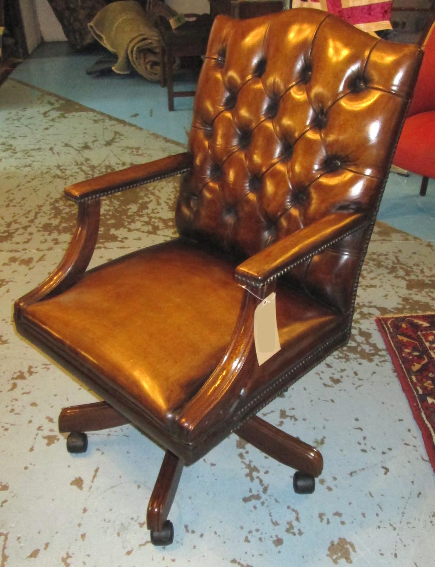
Would a ruler show the tufted leather backrest located at <292, 135> as wider than 0.8 meters?
no

Any idea how far the white paper price tag located at <266, 329> is from the brown leather seat cushion located at <164, 322> (m)?
0.2 meters

Which object lies further away from the lens, the tufted leather backrest located at <292, 135> or the wooden armrest located at <243, 329>?
the tufted leather backrest

What's your best estimate of how long the wooden armrest located at <243, 329> is (m)?
0.5 meters

Checking: how far is the white paper price tag located at <266, 329> from my camera right now (m)?
1.5 meters

